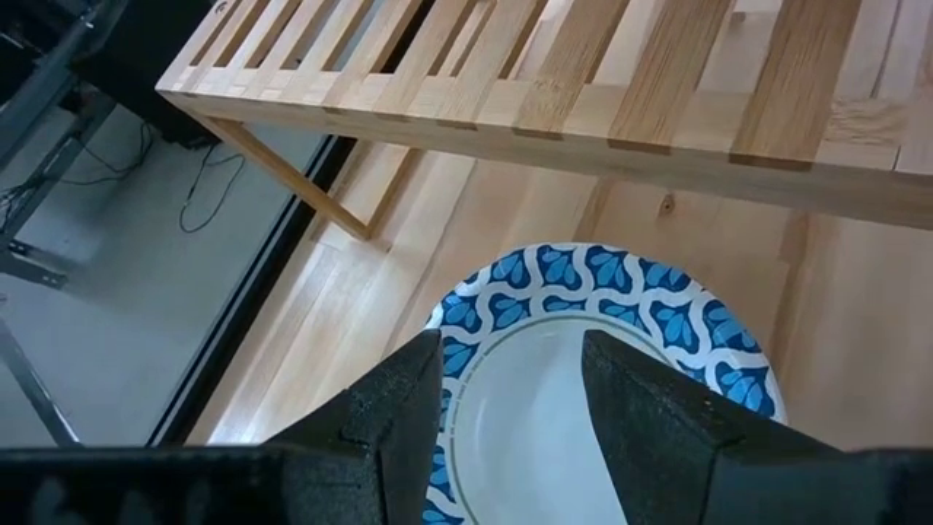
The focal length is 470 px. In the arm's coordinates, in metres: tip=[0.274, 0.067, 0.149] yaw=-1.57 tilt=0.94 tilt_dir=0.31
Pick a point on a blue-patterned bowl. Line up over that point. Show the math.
Blue-patterned bowl: pixel (556, 290)
Going straight down, the gripper lands at: (614, 451)
Offset right in the picture ≈ -0.015 m
Offset up in the picture ≈ 0.079 m
Picture right, in the arm's axes = (cos(yaw), sin(yaw)) = (cos(-1.57), sin(-1.57)) = (0.001, -1.000)
Picture up, in the arm's axes = (-sin(yaw), cos(yaw)) = (1.000, 0.001)
Move = offset right × picture right + offset up × picture up = -0.015 × (0.001, -1.000) + 0.079 × (1.000, 0.001) = (0.079, 0.015) m
New position = tip + move = (0.274, 0.067) + (0.079, 0.015) = (0.353, 0.082) m
Length of the move = √(0.079² + 0.015²) = 0.080 m
Lined up before the move (within 0.02 m)? 0.080 ≥ 0.02, so no
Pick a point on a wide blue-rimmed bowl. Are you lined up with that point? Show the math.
Wide blue-rimmed bowl: pixel (594, 282)
Going straight down, the gripper lands at: (614, 451)
Offset right in the picture ≈ 0.006 m (measured in the arm's xy plane; from this camera angle, the point appears left of the landing spot)
Offset up in the picture ≈ 0.077 m
Picture right, in the arm's axes = (cos(yaw), sin(yaw)) = (cos(-1.57), sin(-1.57)) = (0.001, -1.000)
Picture up, in the arm's axes = (-sin(yaw), cos(yaw)) = (1.000, 0.001)
Move = offset right × picture right + offset up × picture up = 0.006 × (0.001, -1.000) + 0.077 × (1.000, 0.001) = (0.077, -0.006) m
New position = tip + move = (0.274, 0.067) + (0.077, -0.006) = (0.351, 0.061) m
Length of the move = √(0.077² + (-0.006)²) = 0.077 m
Lined up (within 0.02 m)? 0.077 ≥ 0.02, so no
